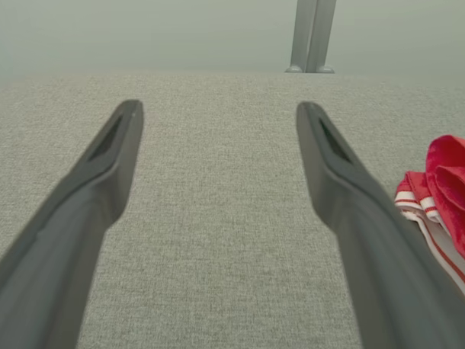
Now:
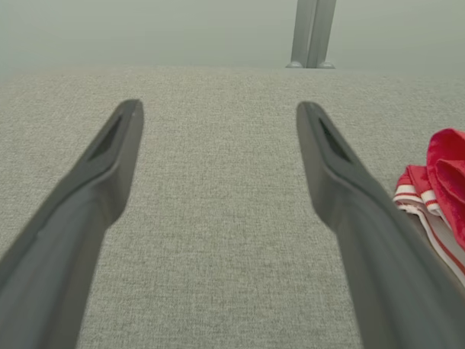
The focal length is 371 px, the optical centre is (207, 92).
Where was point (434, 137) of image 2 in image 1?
[433, 143]
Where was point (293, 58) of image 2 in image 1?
[293, 62]
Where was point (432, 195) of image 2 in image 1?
[431, 202]
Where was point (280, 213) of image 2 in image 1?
[279, 220]
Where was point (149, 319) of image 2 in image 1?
[147, 327]
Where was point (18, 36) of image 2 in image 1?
[18, 40]
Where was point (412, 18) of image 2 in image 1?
[411, 22]
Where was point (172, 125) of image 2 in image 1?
[171, 130]
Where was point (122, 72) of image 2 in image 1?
[121, 76]
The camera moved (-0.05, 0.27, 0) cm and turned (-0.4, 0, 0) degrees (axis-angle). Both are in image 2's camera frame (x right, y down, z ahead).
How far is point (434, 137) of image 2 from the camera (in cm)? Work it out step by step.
In image 1: (433, 143)
Lens distortion: small
Corrected for the turn = (433, 143) rotated by (0.4, 0, 0) degrees = (433, 140)
Parallax in y = 140 - 137 = 3 px, too small to triangulate
Depth by eye ≈ 26.1 cm
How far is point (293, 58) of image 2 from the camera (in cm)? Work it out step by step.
In image 1: (293, 62)
Lens distortion: small
Corrected for the turn = (293, 62) rotated by (0.4, 0, 0) degrees = (293, 59)
Parallax in y = 59 - 58 = 1 px, too small to triangulate
Depth by eye ≈ 80.4 cm
